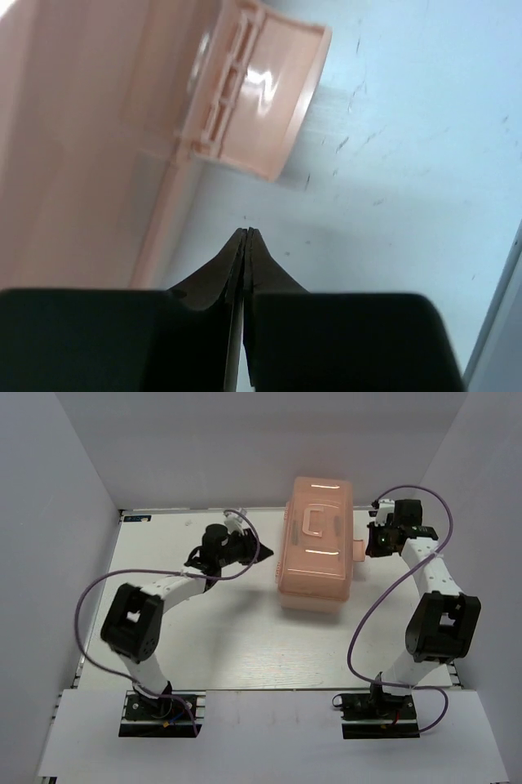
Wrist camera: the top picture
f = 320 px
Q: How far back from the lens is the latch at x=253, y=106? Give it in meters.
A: It's 0.178 meters away.
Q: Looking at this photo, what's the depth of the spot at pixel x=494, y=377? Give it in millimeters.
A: The spot at pixel x=494, y=377 sits about 308 millimeters away.
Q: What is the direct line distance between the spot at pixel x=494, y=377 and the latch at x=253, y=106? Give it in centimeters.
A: Around 34.7 centimeters, point to point.
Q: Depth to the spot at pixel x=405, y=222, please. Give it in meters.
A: It's roughly 0.282 meters from the lens.
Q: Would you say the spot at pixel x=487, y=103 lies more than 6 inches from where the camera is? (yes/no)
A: Yes.
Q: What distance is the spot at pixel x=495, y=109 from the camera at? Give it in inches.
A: Roughly 10.2 inches.
